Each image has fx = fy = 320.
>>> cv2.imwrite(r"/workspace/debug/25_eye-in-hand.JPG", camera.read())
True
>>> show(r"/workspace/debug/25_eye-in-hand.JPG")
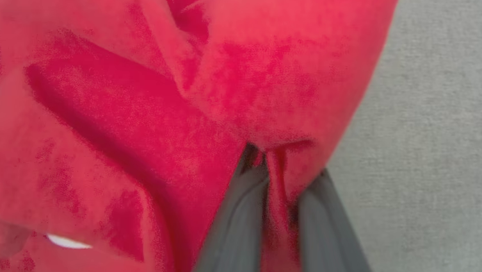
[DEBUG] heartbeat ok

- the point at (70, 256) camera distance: 0.176 m
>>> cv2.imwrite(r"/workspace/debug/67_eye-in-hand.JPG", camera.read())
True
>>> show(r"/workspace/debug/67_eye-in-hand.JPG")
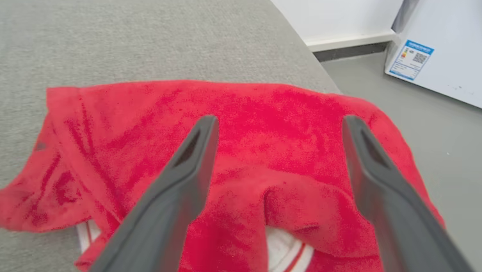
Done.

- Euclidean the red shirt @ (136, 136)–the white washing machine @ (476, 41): 0.743 m
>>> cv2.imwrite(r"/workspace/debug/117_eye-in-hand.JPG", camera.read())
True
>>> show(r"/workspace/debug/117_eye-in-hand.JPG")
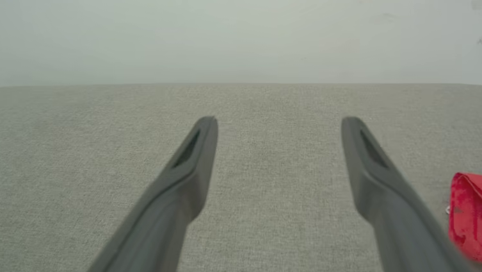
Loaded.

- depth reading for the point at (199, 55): 0.692 m
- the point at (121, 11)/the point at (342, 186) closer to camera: the point at (342, 186)
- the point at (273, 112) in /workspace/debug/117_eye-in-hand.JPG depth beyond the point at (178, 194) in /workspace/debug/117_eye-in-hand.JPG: 0.348 m
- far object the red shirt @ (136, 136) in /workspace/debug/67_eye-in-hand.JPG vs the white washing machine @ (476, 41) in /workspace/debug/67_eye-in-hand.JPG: the white washing machine
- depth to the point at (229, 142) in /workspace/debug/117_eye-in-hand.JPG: 0.382 m
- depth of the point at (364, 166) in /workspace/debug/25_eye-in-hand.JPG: 0.184 m
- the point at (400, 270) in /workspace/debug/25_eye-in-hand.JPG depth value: 0.179 m
